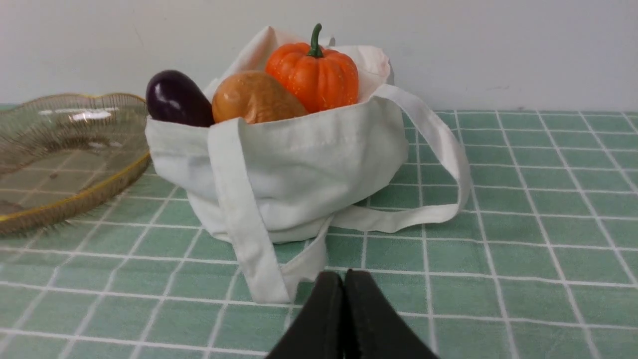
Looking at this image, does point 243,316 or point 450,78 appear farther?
point 450,78

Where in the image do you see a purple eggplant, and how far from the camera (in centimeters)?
(176, 99), 32.2 centimeters

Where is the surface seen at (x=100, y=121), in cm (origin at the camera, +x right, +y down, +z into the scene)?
(-25.9, -7.5, 51.7)

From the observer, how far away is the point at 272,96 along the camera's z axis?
1.056 feet

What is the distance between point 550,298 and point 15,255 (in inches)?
16.39

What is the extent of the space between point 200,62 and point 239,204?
348mm

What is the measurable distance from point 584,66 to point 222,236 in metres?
0.458

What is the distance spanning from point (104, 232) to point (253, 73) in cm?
19.6

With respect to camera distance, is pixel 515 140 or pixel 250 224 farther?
pixel 515 140

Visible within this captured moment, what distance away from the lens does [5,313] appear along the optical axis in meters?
0.323

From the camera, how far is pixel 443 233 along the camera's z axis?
37.7 centimetres

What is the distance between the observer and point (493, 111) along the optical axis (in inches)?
22.00

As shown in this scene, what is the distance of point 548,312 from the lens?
1.006 ft

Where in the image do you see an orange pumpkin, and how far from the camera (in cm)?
(314, 74), 36.1 cm

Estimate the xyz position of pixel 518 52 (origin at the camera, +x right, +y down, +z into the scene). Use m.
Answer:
(0.221, -0.158, 0.529)

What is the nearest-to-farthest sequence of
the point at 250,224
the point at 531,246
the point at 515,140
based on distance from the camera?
1. the point at 250,224
2. the point at 531,246
3. the point at 515,140

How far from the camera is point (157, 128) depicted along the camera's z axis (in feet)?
1.012

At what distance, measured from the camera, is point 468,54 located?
0.536m

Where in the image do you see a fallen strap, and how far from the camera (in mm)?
(243,220), 272 mm

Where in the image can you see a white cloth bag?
(309, 170)

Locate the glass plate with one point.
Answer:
(35, 199)

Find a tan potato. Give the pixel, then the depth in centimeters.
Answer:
(254, 99), 31.6 centimeters

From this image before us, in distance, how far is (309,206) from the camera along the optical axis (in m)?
0.334
